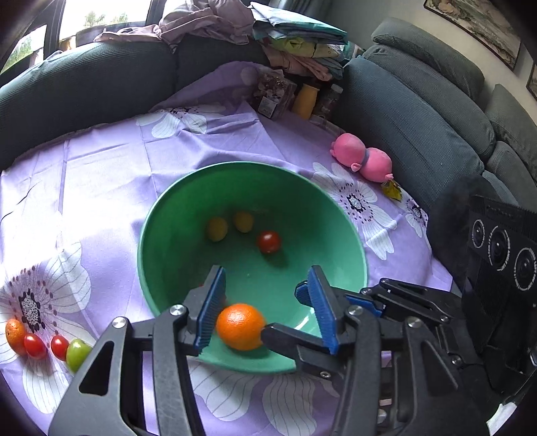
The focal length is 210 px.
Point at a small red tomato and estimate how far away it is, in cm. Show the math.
Pixel: (269, 241)
Endpoints: (257, 244), (280, 239)
Apparent size = √((280 - 257)² + (244 - 239)²) = 24 px
True size ≈ 2.8 cm
Distance = focal length × true size / apparent size = 210 × 2.8 / 24 = 24.5 cm
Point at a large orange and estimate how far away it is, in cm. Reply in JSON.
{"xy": [239, 324], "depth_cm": 13.8}
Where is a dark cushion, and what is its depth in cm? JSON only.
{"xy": [416, 71], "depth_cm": 49.8}
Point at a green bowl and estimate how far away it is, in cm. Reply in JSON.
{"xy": [176, 255], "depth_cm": 19.8}
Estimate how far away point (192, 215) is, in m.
0.214
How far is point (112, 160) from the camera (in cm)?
25.9
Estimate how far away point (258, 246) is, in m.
0.236
